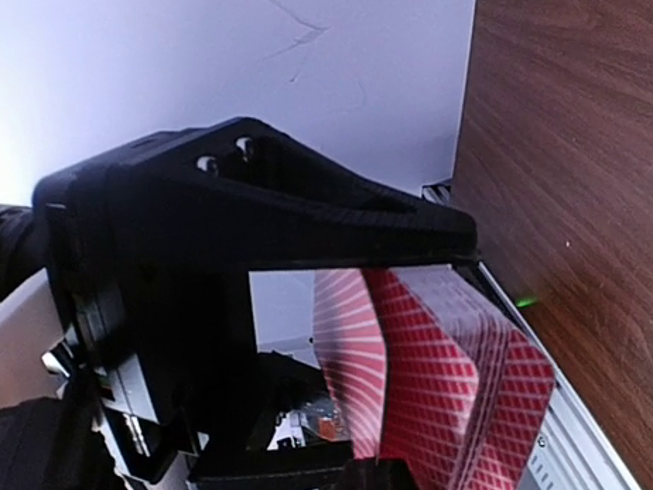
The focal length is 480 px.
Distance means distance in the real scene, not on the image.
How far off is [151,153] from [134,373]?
0.05 m

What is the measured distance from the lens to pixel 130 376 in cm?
11.1

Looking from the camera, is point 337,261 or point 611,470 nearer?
point 337,261

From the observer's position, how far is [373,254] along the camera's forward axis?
9.9 cm

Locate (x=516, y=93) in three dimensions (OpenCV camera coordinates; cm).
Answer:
(16.4, -13.1, 37.8)

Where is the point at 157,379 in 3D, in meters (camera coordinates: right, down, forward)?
(-0.043, 0.034, 0.115)

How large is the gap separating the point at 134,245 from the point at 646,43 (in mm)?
292

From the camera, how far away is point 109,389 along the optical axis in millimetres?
116

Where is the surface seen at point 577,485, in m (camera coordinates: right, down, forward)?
(0.210, 0.211, 0.338)

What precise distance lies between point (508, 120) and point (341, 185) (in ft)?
1.08

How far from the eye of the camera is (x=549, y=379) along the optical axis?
71mm

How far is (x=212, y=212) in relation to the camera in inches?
3.79

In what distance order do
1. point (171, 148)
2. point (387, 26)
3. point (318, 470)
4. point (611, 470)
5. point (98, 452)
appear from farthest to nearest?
point (387, 26) → point (611, 470) → point (318, 470) → point (171, 148) → point (98, 452)

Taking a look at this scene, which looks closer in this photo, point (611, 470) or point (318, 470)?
point (318, 470)

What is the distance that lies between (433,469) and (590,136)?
0.29m

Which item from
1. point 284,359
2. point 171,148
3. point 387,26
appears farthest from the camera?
point 387,26

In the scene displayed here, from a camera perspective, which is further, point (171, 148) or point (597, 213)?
point (597, 213)

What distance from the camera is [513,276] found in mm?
428

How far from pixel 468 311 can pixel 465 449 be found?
2.8 cm

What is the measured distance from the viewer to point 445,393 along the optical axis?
3.33 inches

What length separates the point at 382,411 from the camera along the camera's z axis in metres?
0.11

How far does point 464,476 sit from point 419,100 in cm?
49.2

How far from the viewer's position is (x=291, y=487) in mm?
128
